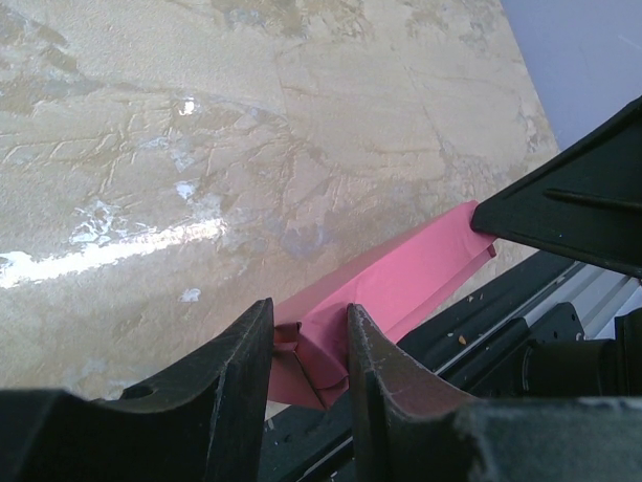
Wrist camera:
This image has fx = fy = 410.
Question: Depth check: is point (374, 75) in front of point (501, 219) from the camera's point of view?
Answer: no

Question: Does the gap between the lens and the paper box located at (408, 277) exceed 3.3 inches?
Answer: yes

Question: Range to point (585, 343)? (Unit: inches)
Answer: It's roughly 11.0 inches from the lens.

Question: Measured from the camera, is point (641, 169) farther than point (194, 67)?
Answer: no

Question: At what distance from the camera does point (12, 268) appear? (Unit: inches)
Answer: 6.4 inches.

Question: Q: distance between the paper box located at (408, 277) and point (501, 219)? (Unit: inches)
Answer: Around 2.1 inches.

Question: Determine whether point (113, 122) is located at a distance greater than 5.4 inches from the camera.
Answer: yes

